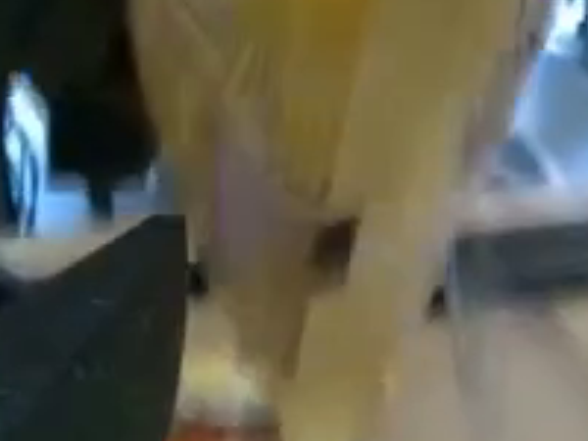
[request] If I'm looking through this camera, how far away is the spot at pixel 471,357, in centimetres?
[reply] 56.7 cm
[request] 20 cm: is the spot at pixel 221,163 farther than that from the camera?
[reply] Nope
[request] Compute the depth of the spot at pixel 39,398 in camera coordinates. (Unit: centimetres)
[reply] 6.9 cm
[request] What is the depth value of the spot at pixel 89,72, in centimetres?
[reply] 20.0 cm
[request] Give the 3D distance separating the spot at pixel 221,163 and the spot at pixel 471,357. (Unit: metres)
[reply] 0.464 m
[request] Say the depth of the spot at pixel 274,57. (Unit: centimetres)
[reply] 9.8 cm
